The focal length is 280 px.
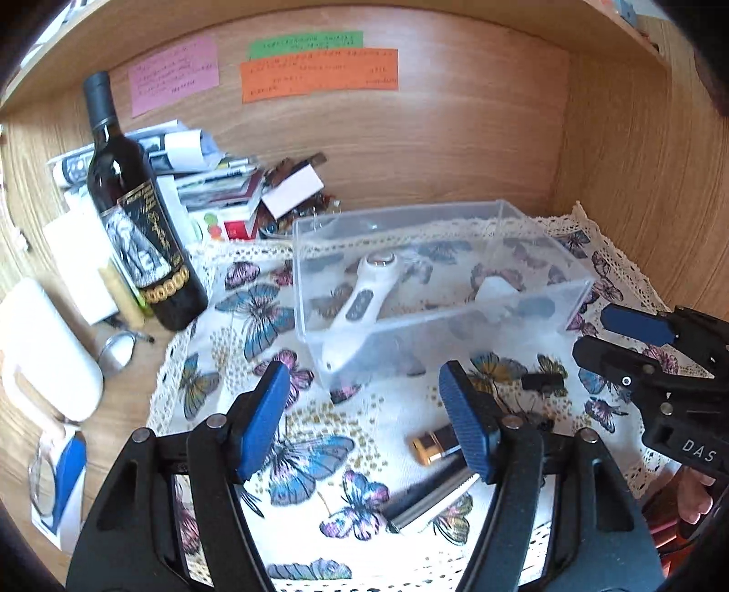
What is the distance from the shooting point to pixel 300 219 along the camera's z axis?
0.893 ft

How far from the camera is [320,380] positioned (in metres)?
0.22

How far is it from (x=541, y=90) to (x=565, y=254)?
323mm

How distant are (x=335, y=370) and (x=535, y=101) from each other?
49.5 centimetres

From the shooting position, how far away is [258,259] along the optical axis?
30.8 centimetres

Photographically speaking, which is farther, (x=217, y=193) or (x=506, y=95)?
(x=506, y=95)

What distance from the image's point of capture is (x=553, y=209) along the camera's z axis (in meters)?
0.43

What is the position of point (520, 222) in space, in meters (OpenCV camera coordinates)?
(0.180, -0.083, 0.282)

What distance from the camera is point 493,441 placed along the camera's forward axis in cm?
6.5

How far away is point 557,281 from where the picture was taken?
0.24 m

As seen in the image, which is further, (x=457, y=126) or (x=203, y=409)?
(x=457, y=126)

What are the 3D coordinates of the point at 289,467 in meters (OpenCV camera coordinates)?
(-0.052, 0.120, 0.161)

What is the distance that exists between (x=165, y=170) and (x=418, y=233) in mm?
314

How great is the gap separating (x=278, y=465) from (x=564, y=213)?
0.56 m

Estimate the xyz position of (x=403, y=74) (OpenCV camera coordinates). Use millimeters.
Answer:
(52, -296, 289)

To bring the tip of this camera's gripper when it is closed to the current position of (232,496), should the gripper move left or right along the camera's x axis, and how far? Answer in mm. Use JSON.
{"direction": "left", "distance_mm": 30}

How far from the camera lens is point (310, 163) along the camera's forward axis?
30.3 centimetres

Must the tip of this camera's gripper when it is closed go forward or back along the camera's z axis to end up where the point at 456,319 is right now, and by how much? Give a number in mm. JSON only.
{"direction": "forward", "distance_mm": 49}

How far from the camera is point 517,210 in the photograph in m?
0.28

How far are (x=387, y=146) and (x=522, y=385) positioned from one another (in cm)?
34.4

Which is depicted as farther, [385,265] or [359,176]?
[359,176]

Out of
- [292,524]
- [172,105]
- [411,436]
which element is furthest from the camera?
[172,105]

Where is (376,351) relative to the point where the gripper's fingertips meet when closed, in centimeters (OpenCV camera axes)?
(0.8, 0.3, 5.3)

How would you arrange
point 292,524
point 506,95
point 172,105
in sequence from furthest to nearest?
point 506,95 → point 172,105 → point 292,524

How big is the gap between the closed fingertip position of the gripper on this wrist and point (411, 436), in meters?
0.09

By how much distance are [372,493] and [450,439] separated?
0.213 ft

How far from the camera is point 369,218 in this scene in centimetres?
29.6
